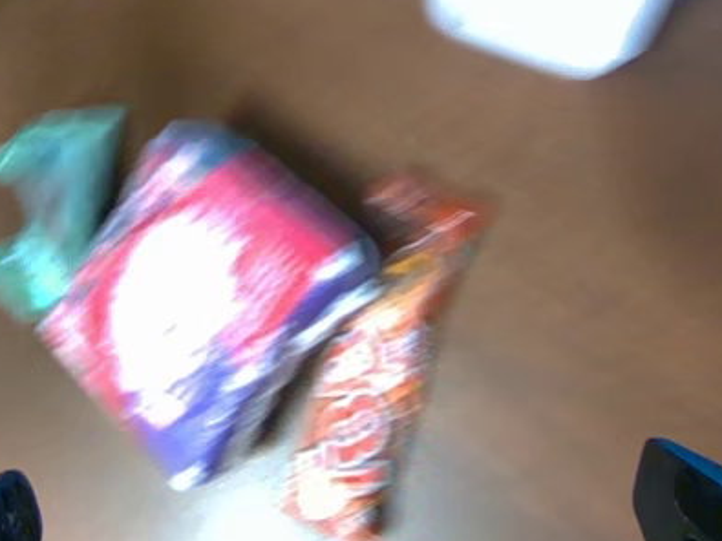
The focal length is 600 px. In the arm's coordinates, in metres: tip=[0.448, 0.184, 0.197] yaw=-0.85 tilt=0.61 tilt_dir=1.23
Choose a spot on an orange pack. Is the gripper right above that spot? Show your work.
Orange pack: pixel (370, 381)
Where the gripper would land: (454, 401)
Gap right in the image ≈ -0.038 m
Gap up in the image ≈ 0.010 m
Image right, in the arm's axes = (cos(yaw), sin(yaw)) = (cos(-0.85), sin(-0.85)) = (0.660, -0.751)
Image up, in the arm's axes = (-sin(yaw), cos(yaw)) = (0.751, 0.660)
Move = gap right * image right + gap up * image up = -0.038 * (0.660, -0.751) + 0.010 * (0.751, 0.660) = (-0.018, 0.035) m
Target = tip + move = (0.448, 0.184) + (-0.018, 0.035) = (0.430, 0.219) m
Distance to move = sqrt((-0.018)^2 + 0.035^2) = 0.039 m
Lined up (within 0.02 m)? 0.039 >= 0.02, so no
